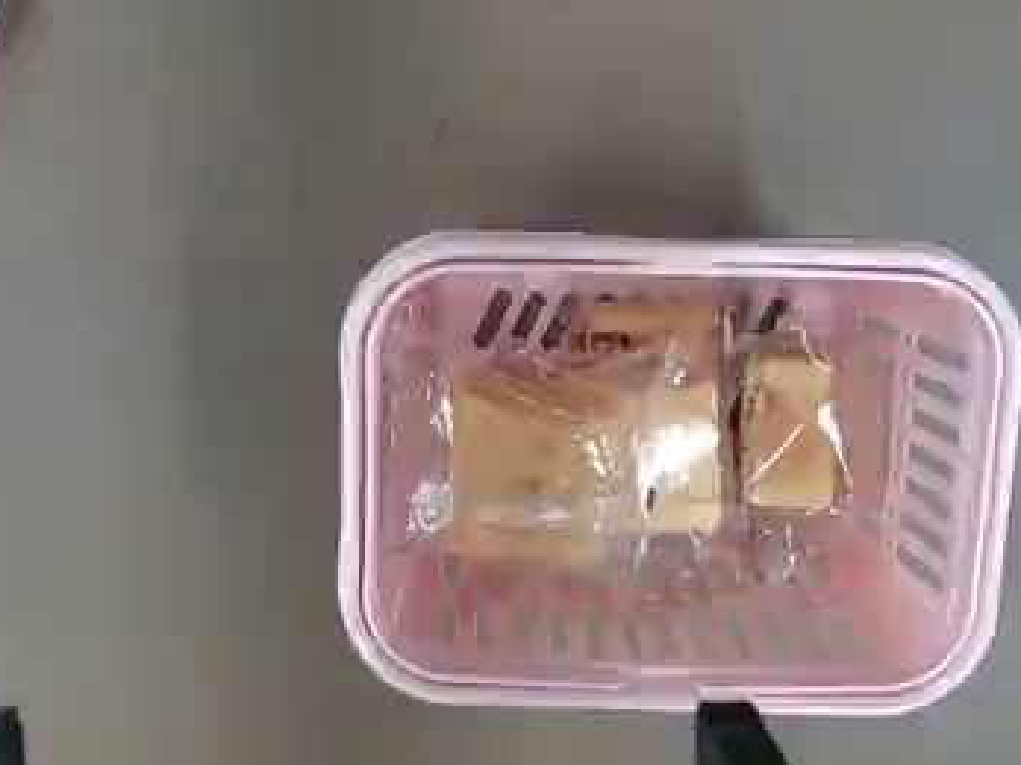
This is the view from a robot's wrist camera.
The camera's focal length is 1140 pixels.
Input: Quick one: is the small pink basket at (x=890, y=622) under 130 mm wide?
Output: no
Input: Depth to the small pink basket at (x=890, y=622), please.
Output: 496 mm
